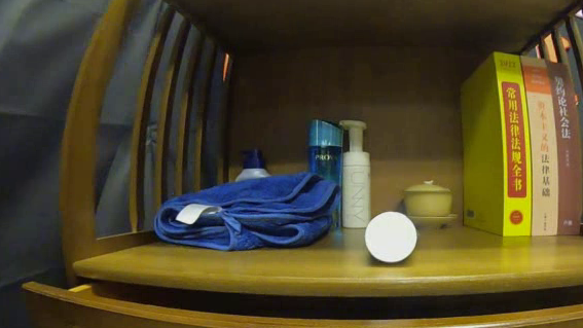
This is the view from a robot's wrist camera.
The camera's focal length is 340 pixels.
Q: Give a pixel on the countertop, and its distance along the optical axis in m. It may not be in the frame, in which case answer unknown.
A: (516,266), 0.194 m
